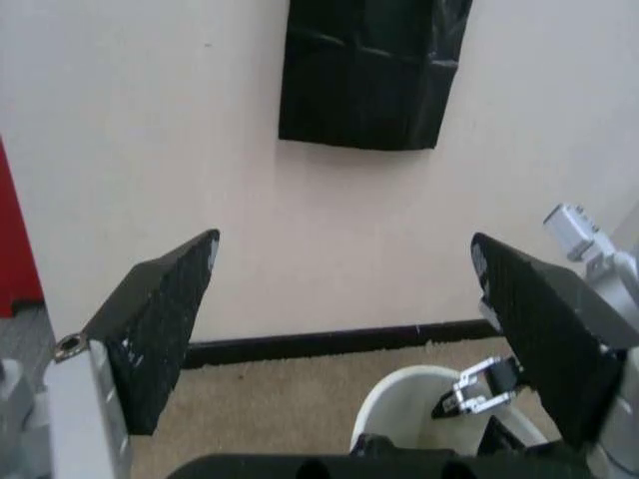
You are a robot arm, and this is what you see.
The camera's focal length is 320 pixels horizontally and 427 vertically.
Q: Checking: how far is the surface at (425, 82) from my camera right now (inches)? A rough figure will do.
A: 21 inches
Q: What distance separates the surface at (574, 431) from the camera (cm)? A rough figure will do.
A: 8 centimetres
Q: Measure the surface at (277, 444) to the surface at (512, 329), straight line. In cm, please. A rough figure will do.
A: 61 centimetres
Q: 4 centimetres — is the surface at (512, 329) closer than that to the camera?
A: no
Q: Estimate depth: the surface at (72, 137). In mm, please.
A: 470 millimetres
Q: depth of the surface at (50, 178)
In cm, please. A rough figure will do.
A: 48 centimetres
